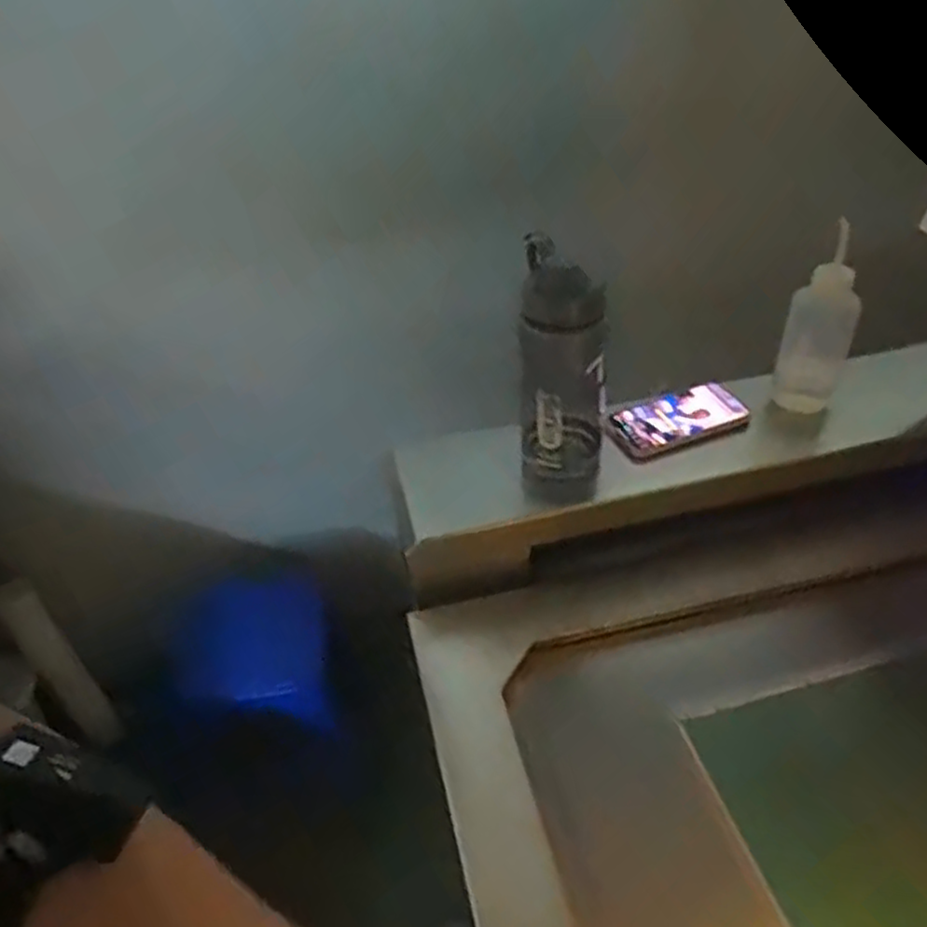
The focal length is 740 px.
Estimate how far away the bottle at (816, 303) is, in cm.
87.1
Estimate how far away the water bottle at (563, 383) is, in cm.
79.9
